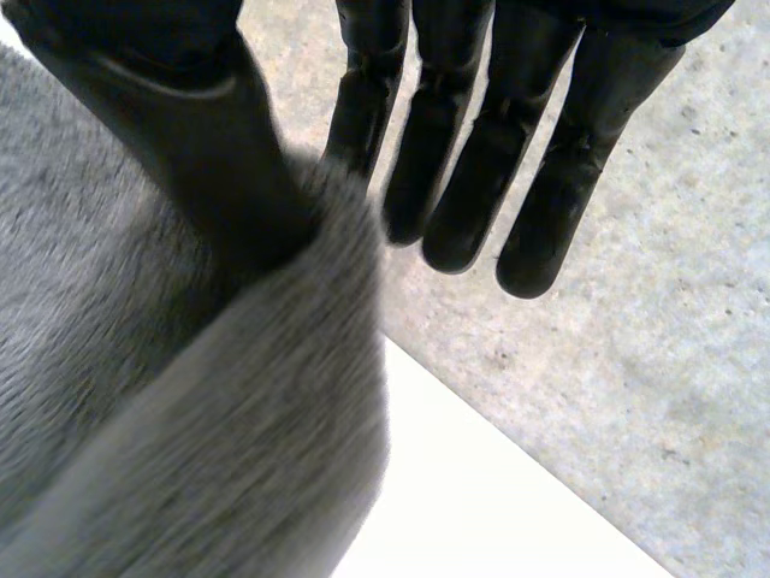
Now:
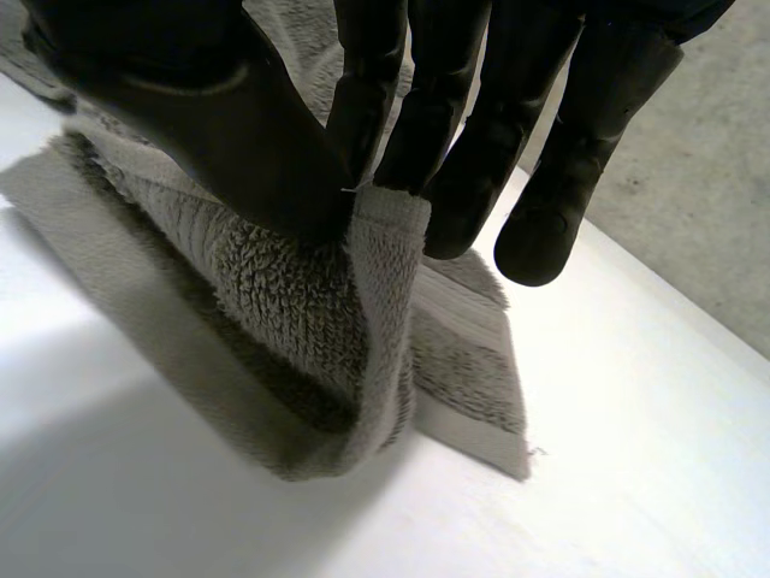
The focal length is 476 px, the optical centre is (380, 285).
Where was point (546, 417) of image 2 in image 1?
out of view
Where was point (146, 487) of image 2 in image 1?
out of view
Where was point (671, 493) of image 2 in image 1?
out of view
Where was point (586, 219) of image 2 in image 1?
[455, 394]
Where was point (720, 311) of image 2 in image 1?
[606, 506]
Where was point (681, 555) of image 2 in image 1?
out of view
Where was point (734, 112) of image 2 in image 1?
[595, 288]
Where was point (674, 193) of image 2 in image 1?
[544, 370]
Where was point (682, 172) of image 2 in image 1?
[551, 348]
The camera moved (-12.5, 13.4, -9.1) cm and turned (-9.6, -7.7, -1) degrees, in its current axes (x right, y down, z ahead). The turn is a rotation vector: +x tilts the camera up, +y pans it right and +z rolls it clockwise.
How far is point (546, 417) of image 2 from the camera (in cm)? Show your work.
Match in image 1: out of view, so can't triangulate
Depth ≈ 20.7 cm
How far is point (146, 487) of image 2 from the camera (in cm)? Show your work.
Match in image 1: out of view, so can't triangulate
Depth ≈ 11.4 cm
